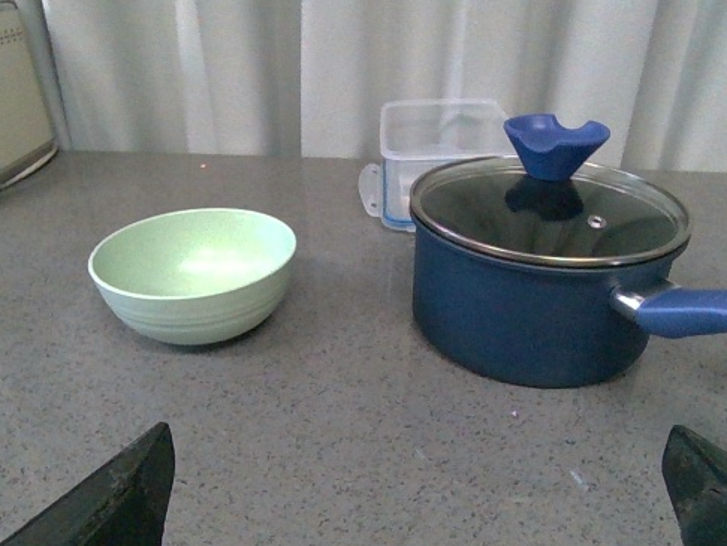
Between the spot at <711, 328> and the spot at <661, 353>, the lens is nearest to the spot at <711, 328>.
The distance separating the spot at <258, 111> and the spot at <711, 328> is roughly 60.1 cm.
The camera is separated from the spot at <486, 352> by 35.1 cm.
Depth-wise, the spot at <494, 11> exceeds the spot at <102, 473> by 58.0 cm.
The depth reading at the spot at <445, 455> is 30.3 cm.
